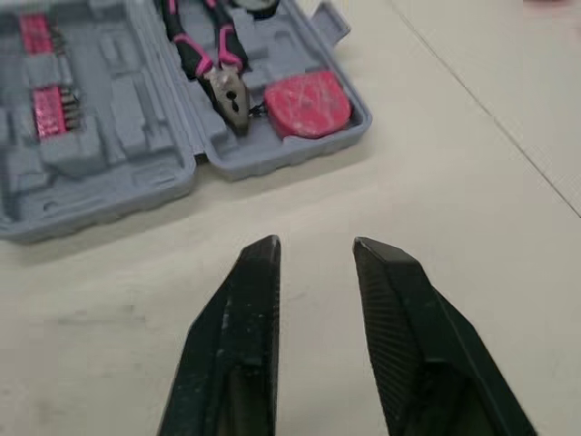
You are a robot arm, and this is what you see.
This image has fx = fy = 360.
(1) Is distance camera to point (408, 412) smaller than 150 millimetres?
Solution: Yes.
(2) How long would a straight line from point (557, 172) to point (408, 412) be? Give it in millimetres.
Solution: 294 millimetres.
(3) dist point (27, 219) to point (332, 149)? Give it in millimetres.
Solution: 197 millimetres.
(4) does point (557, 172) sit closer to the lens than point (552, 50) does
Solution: Yes.
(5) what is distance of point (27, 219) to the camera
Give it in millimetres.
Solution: 207 millimetres.
